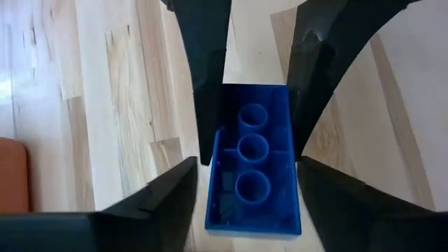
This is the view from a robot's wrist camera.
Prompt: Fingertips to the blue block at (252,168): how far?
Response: 18 mm

